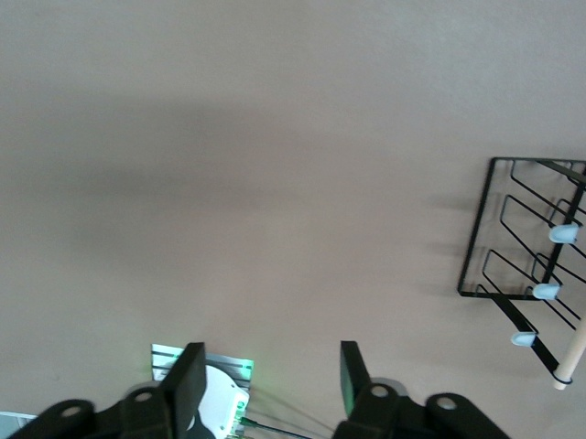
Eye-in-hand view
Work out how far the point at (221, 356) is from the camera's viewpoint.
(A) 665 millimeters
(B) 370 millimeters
A
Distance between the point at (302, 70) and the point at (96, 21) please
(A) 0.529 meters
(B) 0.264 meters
B
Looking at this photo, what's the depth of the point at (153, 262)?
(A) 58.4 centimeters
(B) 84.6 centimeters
A
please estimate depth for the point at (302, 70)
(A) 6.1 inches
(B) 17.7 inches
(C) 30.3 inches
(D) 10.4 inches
B
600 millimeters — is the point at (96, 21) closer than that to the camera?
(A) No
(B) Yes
B
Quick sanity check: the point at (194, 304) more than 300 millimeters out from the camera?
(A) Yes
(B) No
A
